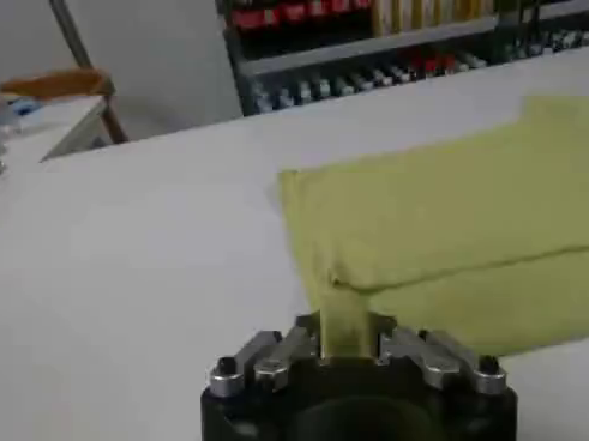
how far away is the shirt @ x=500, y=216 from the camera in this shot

The range from the camera to the shirt @ x=500, y=216 is 332 mm.

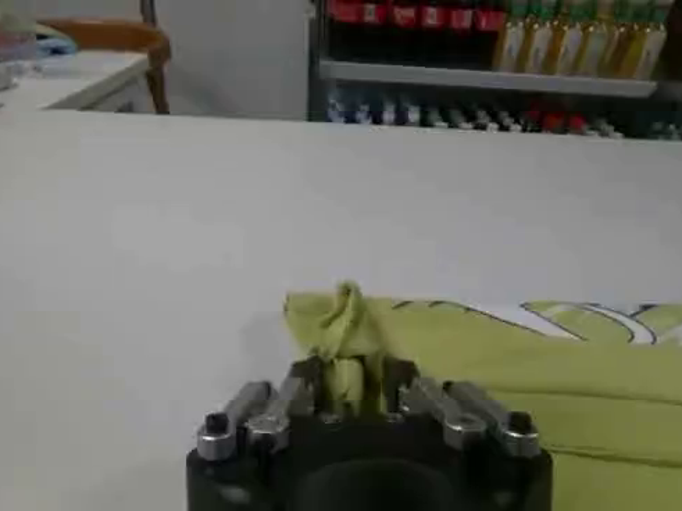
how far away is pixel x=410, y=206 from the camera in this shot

The range from the camera to pixel x=410, y=206 is 397 mm.

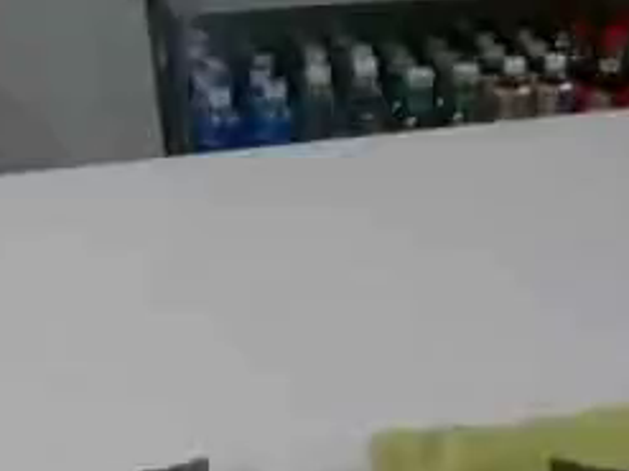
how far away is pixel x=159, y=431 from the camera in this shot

The range from the camera to pixel x=159, y=431 is 260 mm.

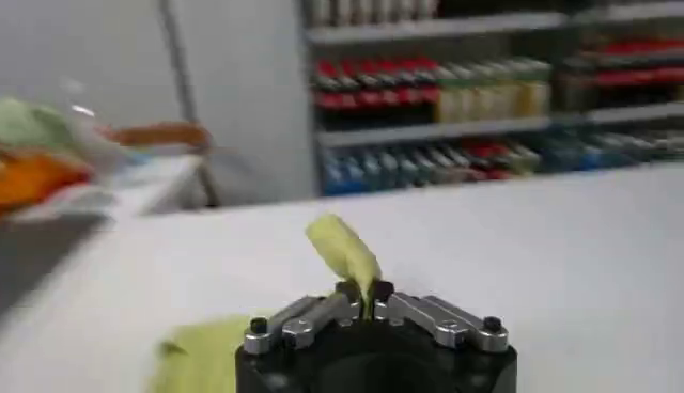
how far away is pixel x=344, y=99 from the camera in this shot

The range from the camera to pixel x=344, y=99 is 1278 mm.

